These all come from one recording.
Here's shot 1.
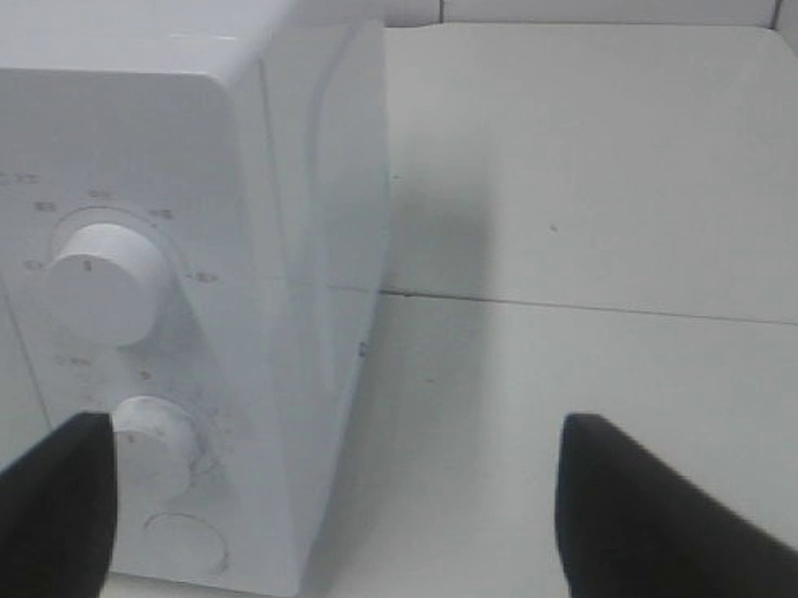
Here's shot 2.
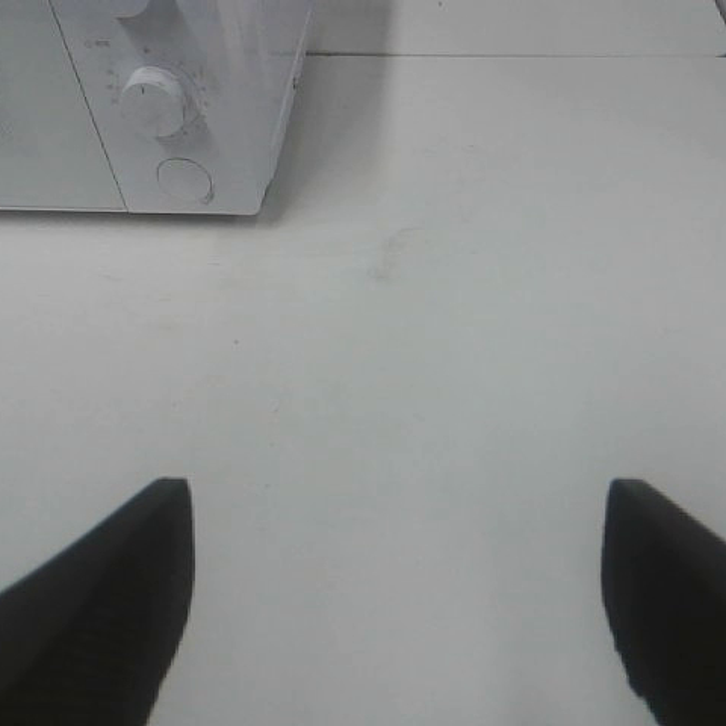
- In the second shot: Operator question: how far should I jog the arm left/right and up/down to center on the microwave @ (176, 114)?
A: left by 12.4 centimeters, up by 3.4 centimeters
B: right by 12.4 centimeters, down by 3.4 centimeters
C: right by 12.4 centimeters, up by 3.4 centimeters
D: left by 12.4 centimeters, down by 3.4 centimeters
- A
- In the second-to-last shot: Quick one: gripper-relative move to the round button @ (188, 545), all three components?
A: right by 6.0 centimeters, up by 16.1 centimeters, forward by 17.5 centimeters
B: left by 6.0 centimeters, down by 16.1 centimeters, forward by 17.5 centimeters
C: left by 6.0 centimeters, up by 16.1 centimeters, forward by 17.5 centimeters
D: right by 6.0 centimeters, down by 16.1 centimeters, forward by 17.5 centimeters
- B
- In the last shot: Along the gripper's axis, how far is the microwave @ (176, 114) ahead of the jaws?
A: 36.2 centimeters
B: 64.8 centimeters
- A
